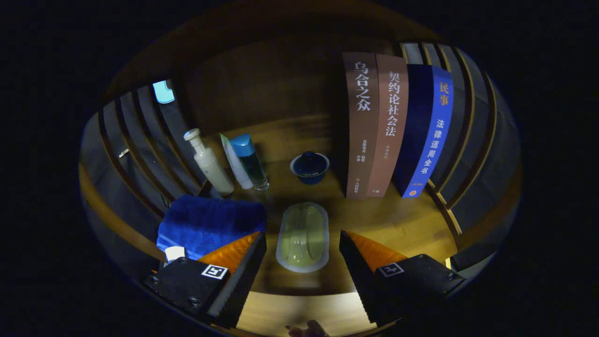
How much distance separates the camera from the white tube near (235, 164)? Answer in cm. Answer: Approximately 28.1 cm
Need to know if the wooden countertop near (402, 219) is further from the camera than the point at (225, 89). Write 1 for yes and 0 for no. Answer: 0
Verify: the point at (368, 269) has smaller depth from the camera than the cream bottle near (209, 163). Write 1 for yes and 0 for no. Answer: 1
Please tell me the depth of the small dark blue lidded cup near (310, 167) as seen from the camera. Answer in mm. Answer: Approximately 287 mm
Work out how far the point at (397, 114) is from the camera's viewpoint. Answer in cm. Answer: Approximately 14.7 cm
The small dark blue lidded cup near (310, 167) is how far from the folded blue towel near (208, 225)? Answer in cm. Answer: Approximately 21.2 cm
